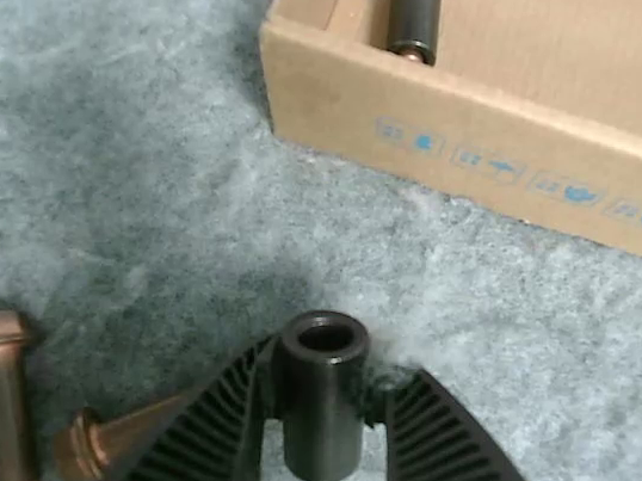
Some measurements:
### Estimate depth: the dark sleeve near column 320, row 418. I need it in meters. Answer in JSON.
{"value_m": 0.112}

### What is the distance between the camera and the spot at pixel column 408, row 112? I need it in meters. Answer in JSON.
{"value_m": 0.138}

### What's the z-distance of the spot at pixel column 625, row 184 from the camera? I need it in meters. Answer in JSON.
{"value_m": 0.132}

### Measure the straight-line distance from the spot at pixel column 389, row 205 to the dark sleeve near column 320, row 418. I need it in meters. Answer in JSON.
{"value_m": 0.078}

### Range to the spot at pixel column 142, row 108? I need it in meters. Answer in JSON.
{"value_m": 0.181}

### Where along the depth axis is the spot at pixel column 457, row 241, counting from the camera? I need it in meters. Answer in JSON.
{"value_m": 0.166}

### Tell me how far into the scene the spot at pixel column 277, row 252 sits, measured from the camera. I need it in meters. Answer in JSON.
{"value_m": 0.164}

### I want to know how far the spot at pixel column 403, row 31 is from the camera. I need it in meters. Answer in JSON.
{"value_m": 0.173}

